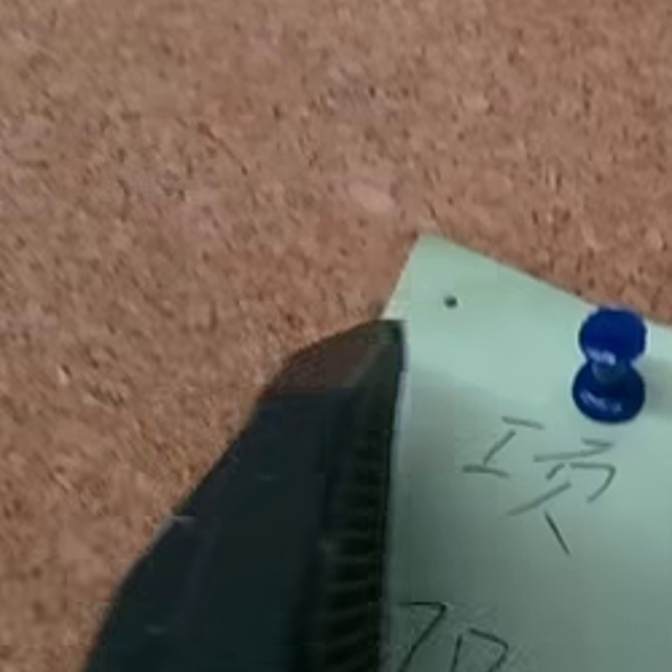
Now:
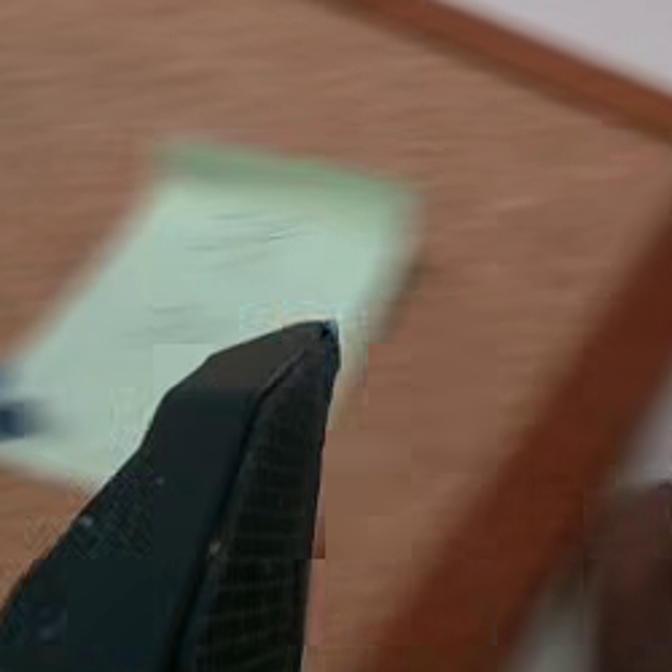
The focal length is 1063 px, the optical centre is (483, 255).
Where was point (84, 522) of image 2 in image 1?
on the gripper
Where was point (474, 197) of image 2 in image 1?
out of view
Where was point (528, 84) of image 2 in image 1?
out of view
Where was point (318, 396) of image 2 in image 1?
on the gripper
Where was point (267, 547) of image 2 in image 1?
on the gripper
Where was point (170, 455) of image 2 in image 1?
on the gripper
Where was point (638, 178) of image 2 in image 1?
out of view
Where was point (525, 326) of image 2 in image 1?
out of view
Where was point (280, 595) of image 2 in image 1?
on the gripper
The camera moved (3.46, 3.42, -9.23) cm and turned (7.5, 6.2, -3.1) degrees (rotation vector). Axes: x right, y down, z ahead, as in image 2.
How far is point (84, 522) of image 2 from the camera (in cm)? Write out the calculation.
In image 1: it moves with the camera, so can't triangulate
Depth ≈ 6.8 cm
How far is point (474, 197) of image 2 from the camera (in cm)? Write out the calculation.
In image 1: out of view, so can't triangulate
Depth ≈ 21.7 cm
